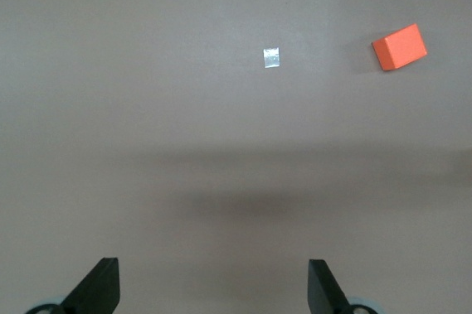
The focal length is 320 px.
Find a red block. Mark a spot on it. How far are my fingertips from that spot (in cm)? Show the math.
Where the fingertips would meet: at (214, 266), depth ≈ 16.4 cm
Red block: at (402, 46), depth ≈ 46.6 cm
Forward = object depth - fingertip depth = 46.6 - 16.4 = 30.2 cm
Right of the fingertips ≈ 25.6 cm
Down from the fingertips ≈ -20.6 cm
Distance = √(forward² + right² + down²) = √(30.2² + 25.6² + (-20.6)²) = 44.6 cm
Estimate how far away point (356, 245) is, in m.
0.567
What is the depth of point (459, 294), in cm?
57.4
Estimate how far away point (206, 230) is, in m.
0.575
